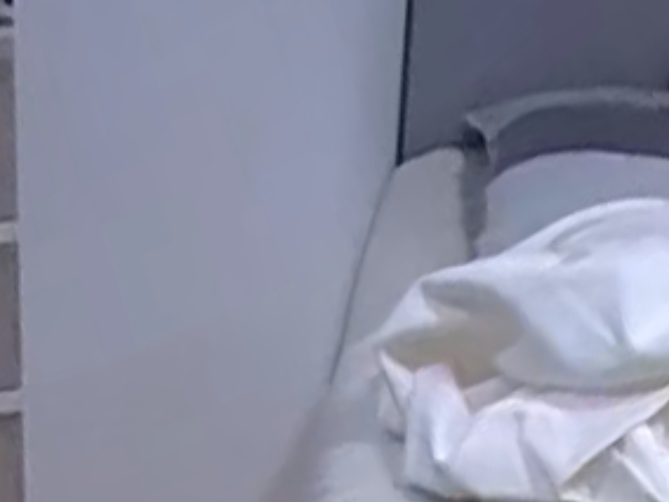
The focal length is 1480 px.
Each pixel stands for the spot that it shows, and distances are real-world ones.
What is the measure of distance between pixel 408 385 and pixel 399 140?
770mm

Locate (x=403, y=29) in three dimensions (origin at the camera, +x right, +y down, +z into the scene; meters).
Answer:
(0.082, -0.261, 1.735)

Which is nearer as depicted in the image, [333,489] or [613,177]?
[333,489]

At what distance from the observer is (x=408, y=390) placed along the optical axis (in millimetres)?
1122

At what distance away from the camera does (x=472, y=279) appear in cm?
113.2

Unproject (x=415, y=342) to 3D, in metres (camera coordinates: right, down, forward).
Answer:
(0.064, 0.073, 1.165)

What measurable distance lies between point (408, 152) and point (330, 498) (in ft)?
2.556

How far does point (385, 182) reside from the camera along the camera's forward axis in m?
1.864

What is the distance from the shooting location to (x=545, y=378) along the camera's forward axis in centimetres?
110.0

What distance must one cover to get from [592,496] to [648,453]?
0.159 ft

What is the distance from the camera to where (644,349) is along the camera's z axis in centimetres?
100.5

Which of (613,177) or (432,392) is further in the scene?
(613,177)

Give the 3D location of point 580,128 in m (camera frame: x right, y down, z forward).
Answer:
(0.283, -0.141, 1.689)

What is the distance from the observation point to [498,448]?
106.5cm

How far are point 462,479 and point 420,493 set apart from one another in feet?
0.157

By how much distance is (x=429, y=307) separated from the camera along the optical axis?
1137mm

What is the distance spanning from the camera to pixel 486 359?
117.7 cm

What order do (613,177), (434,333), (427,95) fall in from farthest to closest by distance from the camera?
(427,95), (613,177), (434,333)

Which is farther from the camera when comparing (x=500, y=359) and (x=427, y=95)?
(x=427, y=95)

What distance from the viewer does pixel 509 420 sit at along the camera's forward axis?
106.7 cm

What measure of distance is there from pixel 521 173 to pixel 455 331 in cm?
40.2

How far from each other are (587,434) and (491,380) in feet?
0.551

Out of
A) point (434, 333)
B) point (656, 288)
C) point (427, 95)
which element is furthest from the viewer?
point (427, 95)
